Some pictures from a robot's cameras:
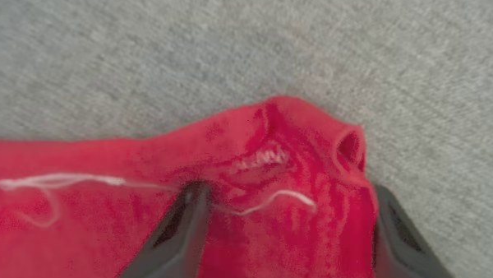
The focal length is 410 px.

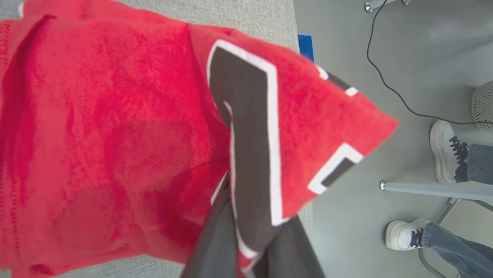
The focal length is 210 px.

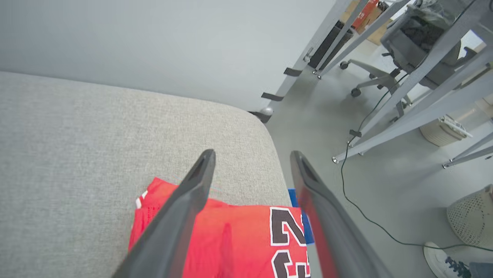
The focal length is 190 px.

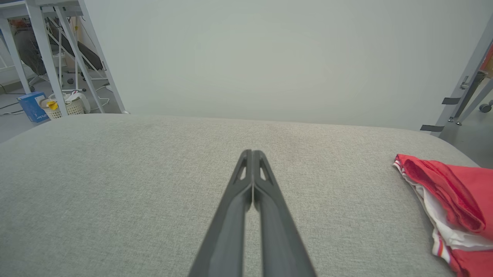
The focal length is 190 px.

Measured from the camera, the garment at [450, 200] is twenty-one centimetres away.
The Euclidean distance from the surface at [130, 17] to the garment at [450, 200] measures seventy-seven centimetres.
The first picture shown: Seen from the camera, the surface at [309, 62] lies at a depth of nine centimetres.
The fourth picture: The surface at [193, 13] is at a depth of fifty centimetres.
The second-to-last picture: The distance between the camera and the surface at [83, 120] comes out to twenty-four centimetres.
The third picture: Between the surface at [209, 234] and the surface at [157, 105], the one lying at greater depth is the surface at [157, 105].
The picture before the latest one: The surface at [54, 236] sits seventeen centimetres from the camera.
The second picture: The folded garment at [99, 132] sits thirteen centimetres from the camera.
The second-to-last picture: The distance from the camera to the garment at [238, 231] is twenty-four centimetres.
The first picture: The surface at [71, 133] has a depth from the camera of ten centimetres.
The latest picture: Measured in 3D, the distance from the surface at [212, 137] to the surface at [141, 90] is forty-two centimetres.
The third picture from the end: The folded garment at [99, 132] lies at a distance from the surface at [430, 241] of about one hundred sixty centimetres.
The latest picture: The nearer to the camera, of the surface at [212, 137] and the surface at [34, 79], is the surface at [212, 137].
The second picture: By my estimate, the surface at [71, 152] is thirteen centimetres from the camera.
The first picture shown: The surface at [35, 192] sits ten centimetres from the camera.
